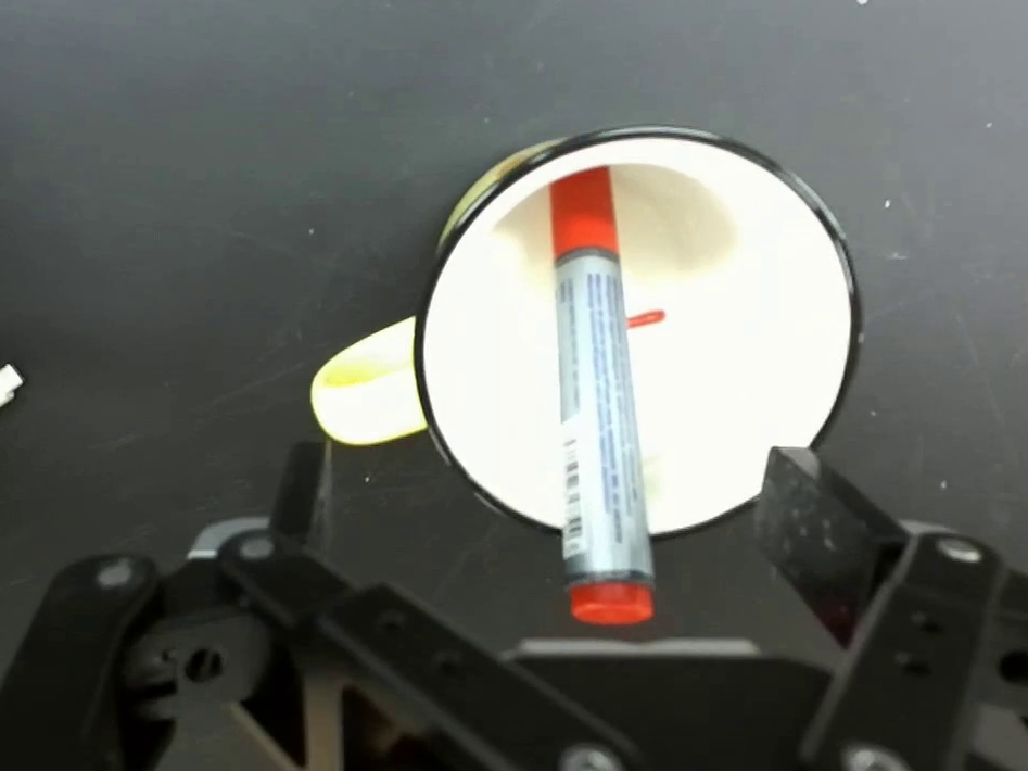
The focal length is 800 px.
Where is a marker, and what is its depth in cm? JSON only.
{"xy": [606, 503], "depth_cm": 17.2}
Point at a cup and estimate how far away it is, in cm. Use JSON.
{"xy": [731, 240], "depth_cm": 17.9}
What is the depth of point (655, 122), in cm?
24.1
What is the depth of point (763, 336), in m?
0.18
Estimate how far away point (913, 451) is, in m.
0.27
